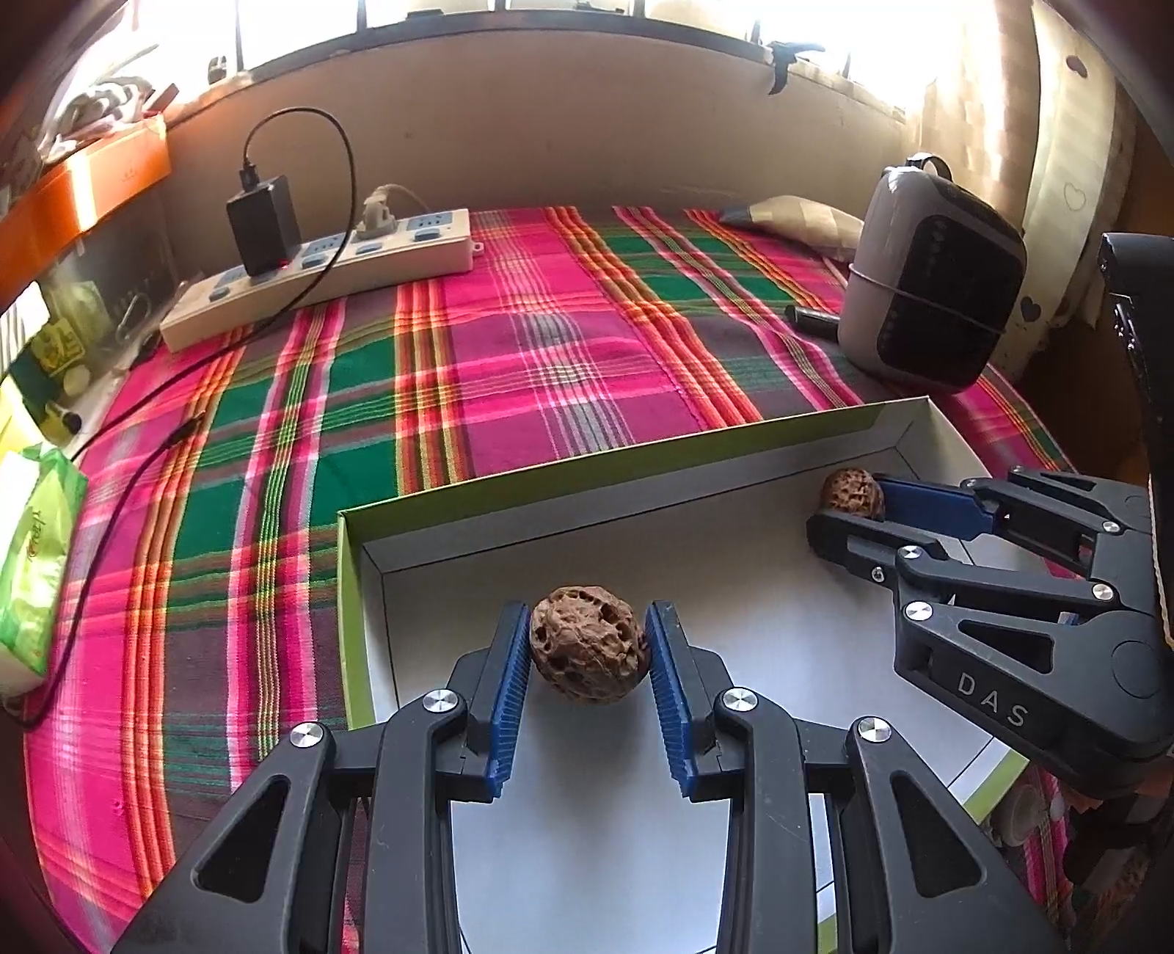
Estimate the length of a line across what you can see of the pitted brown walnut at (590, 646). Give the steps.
True size ≈ 3.0 cm
Opposite edges: (590, 585), (590, 703)
Size in pixels = 703 - 585 = 118 px
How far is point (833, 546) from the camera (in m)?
0.141
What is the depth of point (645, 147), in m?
0.374
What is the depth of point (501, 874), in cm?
8.6
